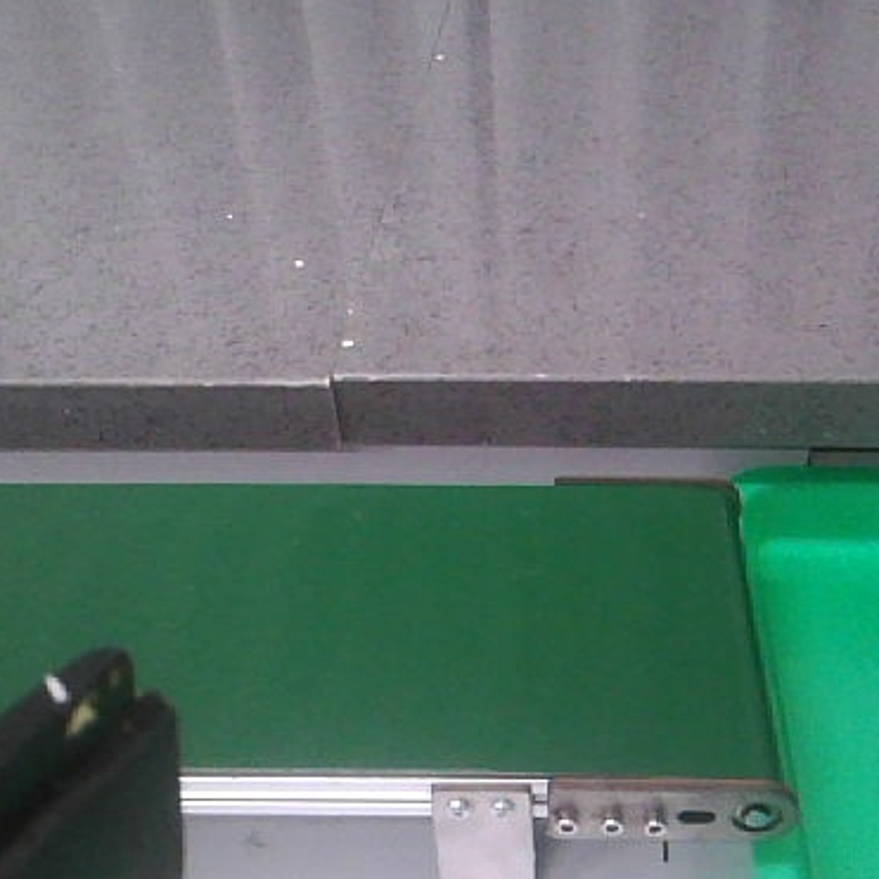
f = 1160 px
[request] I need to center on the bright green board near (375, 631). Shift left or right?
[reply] Easy: left.
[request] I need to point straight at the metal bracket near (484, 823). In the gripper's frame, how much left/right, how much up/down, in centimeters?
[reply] In the tool frame, pointing the fingers straight at the metal bracket near (484, 823) calls for a shift of 1.9 cm to the left and 20.0 cm down.
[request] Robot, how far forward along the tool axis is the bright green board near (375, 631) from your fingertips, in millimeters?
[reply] Approx. 282 mm.
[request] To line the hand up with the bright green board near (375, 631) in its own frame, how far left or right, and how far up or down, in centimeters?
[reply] It's 6.2 cm to the left and 16.2 cm down in the gripper's frame.
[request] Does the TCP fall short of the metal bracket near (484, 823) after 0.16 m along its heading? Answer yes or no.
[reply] yes
